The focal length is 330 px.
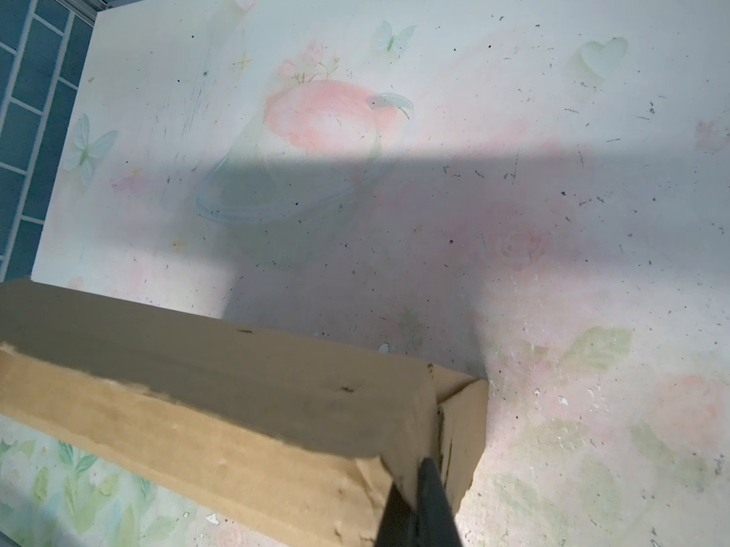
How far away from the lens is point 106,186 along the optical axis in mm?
518

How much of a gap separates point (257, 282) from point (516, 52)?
0.33 metres

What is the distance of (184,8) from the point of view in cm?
51.0

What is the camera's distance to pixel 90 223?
51.8cm

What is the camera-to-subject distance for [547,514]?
0.21m

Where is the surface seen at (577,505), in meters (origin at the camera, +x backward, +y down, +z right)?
(-0.204, 0.153, 0.149)

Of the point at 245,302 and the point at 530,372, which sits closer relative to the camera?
the point at 530,372

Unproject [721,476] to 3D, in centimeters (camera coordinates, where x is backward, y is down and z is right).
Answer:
(-17.1, 12.1, 22.7)

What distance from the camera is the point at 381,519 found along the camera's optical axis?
0.07 m

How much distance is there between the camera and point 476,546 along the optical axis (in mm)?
229

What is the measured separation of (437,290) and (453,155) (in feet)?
0.38

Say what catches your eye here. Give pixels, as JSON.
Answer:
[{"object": "box", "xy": [190, 388]}]

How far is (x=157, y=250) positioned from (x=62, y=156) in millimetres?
275

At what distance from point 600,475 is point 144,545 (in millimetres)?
451

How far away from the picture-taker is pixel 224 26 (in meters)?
0.47

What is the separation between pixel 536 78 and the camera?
27.2 cm

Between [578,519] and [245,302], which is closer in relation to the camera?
[578,519]

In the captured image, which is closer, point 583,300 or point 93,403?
point 93,403
